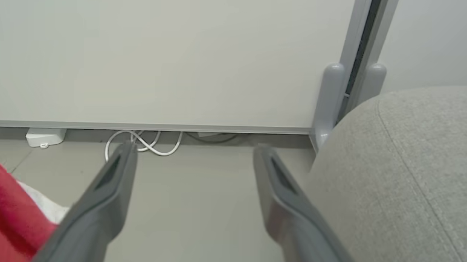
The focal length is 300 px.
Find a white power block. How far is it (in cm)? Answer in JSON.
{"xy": [43, 137], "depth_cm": 79.4}
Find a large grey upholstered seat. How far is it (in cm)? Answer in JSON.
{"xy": [448, 175], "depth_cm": 20.7}
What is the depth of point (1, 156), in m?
0.778
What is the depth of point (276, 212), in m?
0.080
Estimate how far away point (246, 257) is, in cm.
52.9
